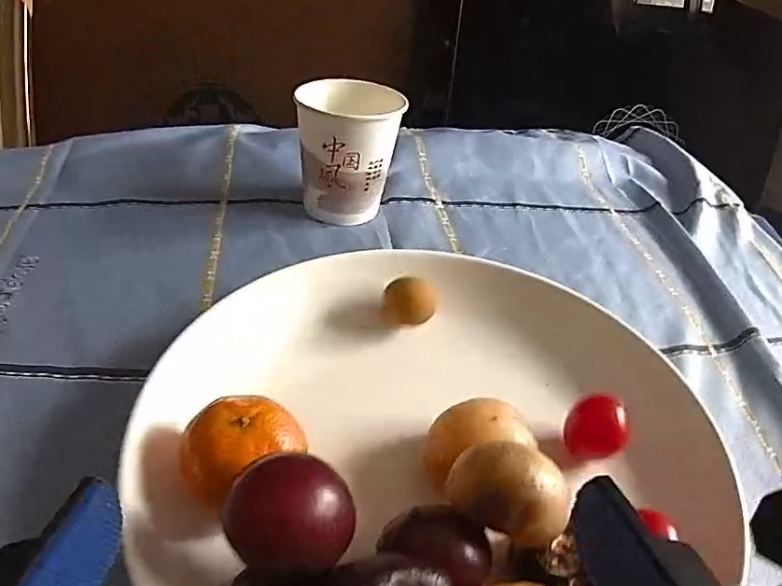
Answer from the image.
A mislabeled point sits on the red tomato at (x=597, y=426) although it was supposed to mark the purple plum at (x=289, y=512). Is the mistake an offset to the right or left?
Right.
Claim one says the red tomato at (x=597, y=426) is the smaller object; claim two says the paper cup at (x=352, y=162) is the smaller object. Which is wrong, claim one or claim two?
Claim two.
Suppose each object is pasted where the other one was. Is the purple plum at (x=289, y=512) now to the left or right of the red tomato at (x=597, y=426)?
Right.
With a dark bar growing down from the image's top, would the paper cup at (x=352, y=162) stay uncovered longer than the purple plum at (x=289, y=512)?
No.
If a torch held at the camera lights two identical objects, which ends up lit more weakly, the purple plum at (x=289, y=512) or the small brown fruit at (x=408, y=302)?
The small brown fruit.
